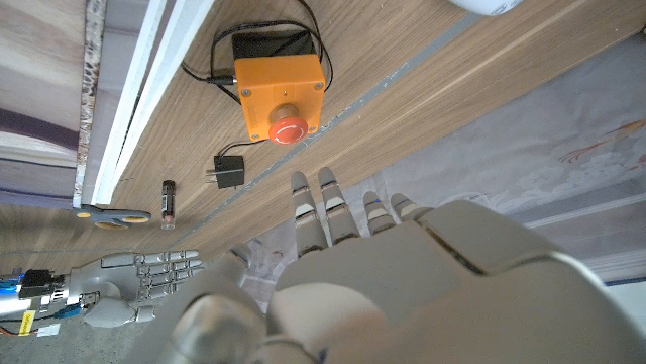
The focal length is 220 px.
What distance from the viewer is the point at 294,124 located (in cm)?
20.7

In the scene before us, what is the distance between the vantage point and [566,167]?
1.207 ft

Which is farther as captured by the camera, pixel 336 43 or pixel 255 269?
pixel 255 269

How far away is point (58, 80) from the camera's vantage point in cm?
18.2

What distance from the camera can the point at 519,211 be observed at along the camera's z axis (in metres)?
0.39

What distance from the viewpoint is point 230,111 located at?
28.9 cm

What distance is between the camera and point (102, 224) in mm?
455

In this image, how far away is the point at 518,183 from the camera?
400 mm

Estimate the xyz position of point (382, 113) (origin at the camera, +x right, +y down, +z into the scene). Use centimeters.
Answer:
(10.6, -11.3, 37.1)

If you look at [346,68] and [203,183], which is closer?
[346,68]

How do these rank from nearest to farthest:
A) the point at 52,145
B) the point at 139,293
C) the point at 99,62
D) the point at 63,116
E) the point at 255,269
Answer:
the point at 99,62
the point at 63,116
the point at 52,145
the point at 139,293
the point at 255,269

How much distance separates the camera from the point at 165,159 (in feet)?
1.11

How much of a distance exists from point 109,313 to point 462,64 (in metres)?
0.65

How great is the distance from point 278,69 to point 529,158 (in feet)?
1.50

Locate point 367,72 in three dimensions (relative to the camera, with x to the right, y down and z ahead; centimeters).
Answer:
(6.4, -13.6, 28.9)

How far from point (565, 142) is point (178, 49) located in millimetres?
561

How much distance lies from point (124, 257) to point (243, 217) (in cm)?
26.6

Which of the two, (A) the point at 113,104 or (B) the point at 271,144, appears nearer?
(A) the point at 113,104

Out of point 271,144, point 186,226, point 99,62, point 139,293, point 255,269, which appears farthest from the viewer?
point 255,269

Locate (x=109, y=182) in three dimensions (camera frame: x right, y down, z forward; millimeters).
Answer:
(-278, -7, 299)

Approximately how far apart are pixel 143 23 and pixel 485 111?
1.764 ft

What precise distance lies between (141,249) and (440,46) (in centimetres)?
82.5

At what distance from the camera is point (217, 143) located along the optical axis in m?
0.33
